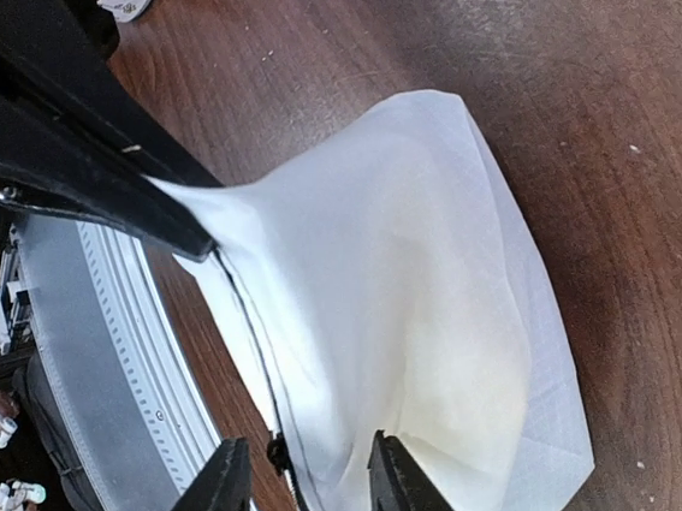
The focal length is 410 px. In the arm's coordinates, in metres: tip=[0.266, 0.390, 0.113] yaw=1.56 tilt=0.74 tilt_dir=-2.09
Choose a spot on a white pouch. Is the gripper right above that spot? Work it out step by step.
White pouch: at (367, 279)
Where the gripper would land: (309, 456)
Gap right in the image ≈ 0.009 m
Gap up in the image ≈ 0.045 m
Image right, in the arm's axes = (cos(yaw), sin(yaw)) = (cos(1.56), sin(1.56)) = (0.011, 1.000)
Image up, in the arm's axes = (-sin(yaw), cos(yaw)) = (-1.000, 0.011)
Move = gap right × image right + gap up × image up = 0.009 × (0.011, 1.000) + 0.045 × (-1.000, 0.011) = (-0.045, 0.009) m
New position = tip + move = (0.266, 0.390) + (-0.045, 0.009) = (0.221, 0.399) m
Distance to move = √((-0.045)² + 0.009²) = 0.046 m
Lined up (within 0.02 m)? 0.046 ≥ 0.02, so no
